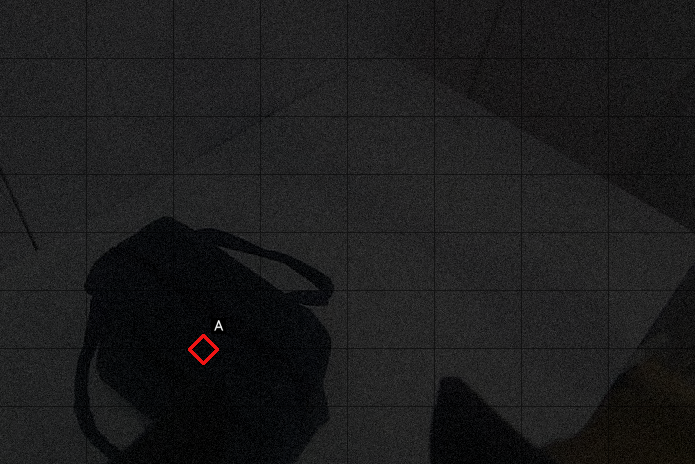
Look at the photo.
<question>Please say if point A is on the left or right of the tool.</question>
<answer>left</answer>
